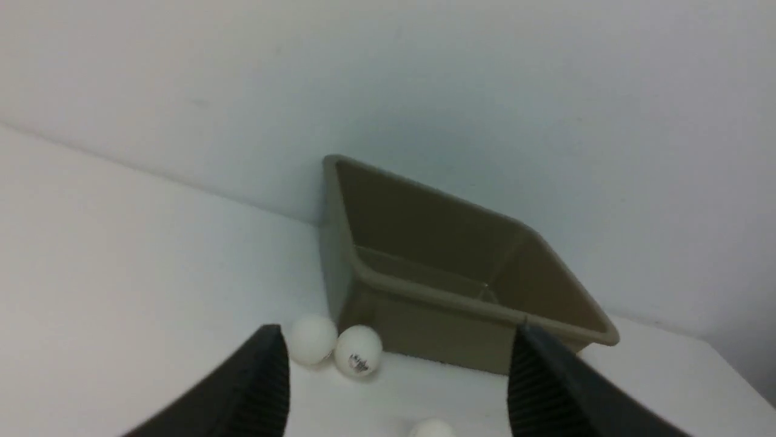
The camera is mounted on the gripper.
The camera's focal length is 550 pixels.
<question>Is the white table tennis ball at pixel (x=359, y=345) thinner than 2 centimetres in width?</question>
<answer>no</answer>
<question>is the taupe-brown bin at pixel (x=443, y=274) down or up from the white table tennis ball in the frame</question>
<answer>up</answer>
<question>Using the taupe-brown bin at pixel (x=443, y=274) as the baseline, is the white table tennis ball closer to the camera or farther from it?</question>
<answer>closer</answer>
